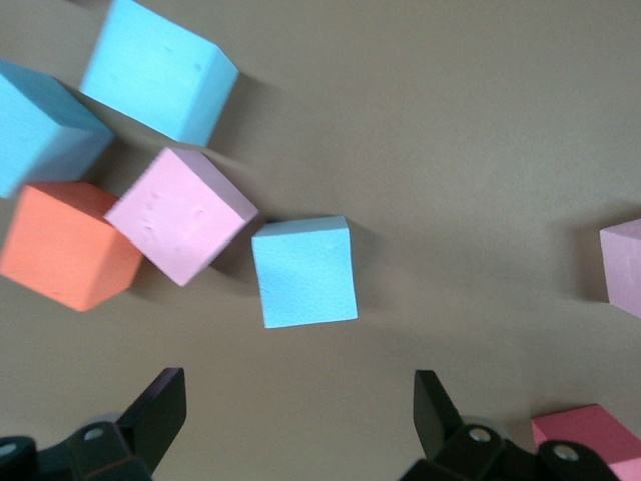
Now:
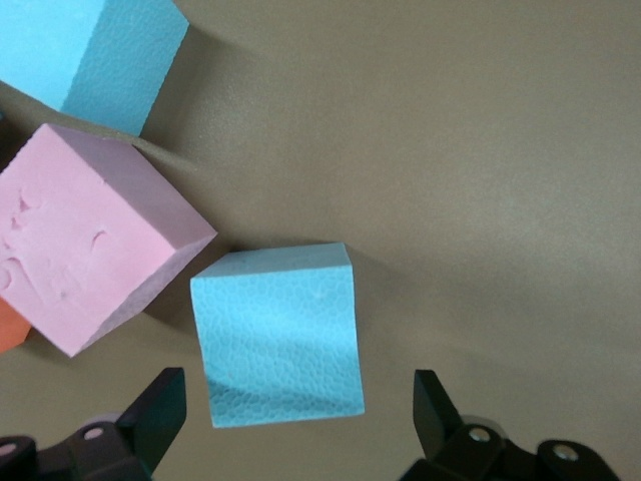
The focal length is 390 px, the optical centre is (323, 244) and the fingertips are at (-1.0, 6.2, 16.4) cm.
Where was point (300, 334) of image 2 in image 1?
[318, 270]
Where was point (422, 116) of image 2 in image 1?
[395, 130]
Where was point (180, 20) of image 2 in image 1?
[235, 71]
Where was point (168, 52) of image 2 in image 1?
[227, 92]
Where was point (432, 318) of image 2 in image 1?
[404, 266]
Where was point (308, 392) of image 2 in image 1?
[323, 305]
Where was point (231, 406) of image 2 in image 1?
[276, 314]
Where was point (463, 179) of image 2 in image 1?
[424, 172]
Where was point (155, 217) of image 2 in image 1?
[229, 202]
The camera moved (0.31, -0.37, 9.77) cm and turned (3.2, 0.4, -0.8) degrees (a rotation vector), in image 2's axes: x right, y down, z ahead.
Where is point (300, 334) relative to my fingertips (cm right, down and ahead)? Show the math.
Same point in image 1: (318, 270)
Lens distortion: small
Corrected for the turn = (318, 270) rotated by (-3.2, -0.4, 0.8) degrees = (315, 292)
Parallax in y = 292 - 334 = -42 px
Pixels from centre = 292 - 244 = 48 px
Depth = (focal length * move down - pixels from centre * move ahead) / parallax = (390 * (-0.37) - 48 * 9.77) / (-42) = (-144.3 - 468.96) / (-42) = -613.26 / (-42) = 14.6 cm
Right of the camera = (x - centre x) * depth / focal length = (300 - 323) * 14.6 / 390 = -0.9 cm
Down from the camera = (y - centre y) * depth / focal length = (334 - 244) * 14.6 / 390 = 3.4 cm
Offset = (right, down, depth) - fingertips = (-0.9, 3.4, 14.6) - (-1.0, 6.2, 16.4) = (0.1, -2.8, -1.8) cm
Between the fingers? no
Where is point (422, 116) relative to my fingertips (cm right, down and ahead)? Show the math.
Same point in image 1: (395, 130)
Lens distortion: small
Corrected for the turn = (395, 130) rotated by (-3.2, -0.4, 0.8) degrees = (393, 154)
Parallax in y = 154 - 116 = 38 px
Pixels from centre = 154 - 244 = -90 px
Depth = (focal length * move down - pixels from centre * move ahead) / parallax = (390 * (-0.37) - (-90) * 9.77) / 38 = (-144.3 - (-879.3)) / 38 = 735 / 38 = 19.3 cm
Right of the camera = (x - centre x) * depth / focal length = (422 - 323) * 19.3 / 390 = 4.9 cm
Down from the camera = (y - centre y) * depth / focal length = (116 - 244) * 19.3 / 390 = -6.3 cm
Offset = (right, down, depth) - fingertips = (4.9, -6.3, 19.3) - (-1.0, 6.2, 16.4) = (5.9, -12.5, 2.9) cm
Between the fingers? no
